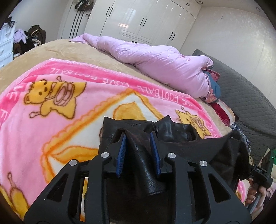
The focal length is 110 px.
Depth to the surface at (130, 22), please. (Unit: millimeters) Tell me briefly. Looks like 1753 millimeters.
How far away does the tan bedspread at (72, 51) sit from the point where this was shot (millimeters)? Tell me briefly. That's 637 millimeters.
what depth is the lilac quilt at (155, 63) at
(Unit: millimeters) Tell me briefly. Approximately 686 millimeters.
